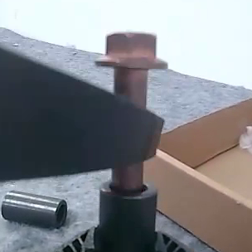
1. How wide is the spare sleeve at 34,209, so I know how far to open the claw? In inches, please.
~0.7 in
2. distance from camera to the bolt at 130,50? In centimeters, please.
~9.5 cm
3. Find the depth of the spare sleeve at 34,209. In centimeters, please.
~20.6 cm
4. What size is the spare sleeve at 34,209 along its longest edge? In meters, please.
~0.036 m
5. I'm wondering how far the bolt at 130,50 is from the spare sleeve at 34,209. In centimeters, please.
~13.5 cm
